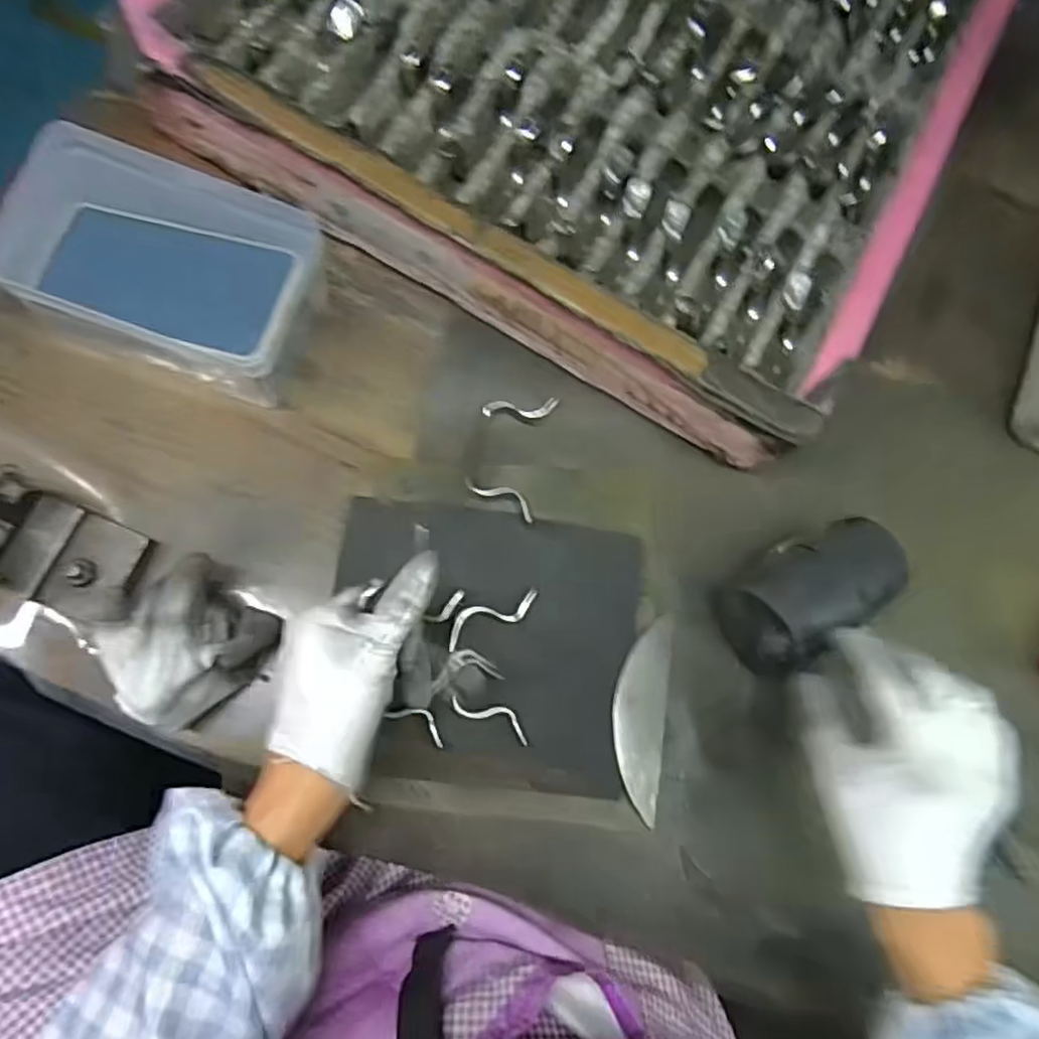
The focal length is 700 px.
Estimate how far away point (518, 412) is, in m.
0.501
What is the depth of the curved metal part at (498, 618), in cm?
46.1
